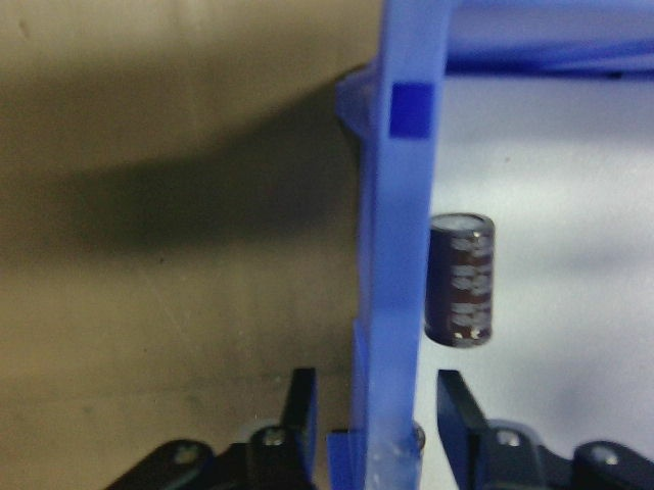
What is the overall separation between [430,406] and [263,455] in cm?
16.8

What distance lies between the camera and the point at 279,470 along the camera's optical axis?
0.327 ft

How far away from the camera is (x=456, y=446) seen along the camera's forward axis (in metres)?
0.120

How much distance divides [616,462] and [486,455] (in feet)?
0.084

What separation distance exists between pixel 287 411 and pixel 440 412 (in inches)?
1.89

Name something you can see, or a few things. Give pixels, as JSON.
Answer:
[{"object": "dark cylinder", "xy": [462, 279]}]

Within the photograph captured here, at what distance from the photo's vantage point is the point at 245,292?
0.735 ft

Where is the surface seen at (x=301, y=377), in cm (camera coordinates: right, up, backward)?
(-0.9, -4.1, -14.6)

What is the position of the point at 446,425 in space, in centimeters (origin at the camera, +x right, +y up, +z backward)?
(3.3, -5.1, -13.5)

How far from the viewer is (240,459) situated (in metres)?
0.106

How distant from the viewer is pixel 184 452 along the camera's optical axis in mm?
105

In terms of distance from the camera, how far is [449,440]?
130 millimetres

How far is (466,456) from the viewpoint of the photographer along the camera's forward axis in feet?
0.366

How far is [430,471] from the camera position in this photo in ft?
0.892
